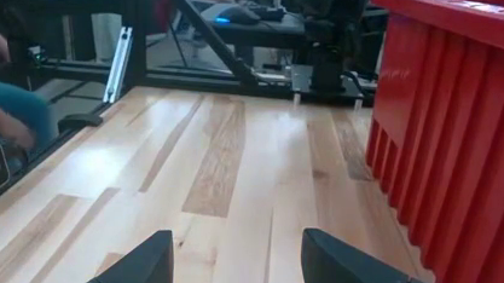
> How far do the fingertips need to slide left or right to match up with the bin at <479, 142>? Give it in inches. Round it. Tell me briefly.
Laterally, the bin at <479, 142> lies away from the gripper tips by 7in right.
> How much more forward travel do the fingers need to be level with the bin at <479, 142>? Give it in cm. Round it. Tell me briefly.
The remaining forward travel before the fingers are even with the bin at <479, 142> is 15cm.
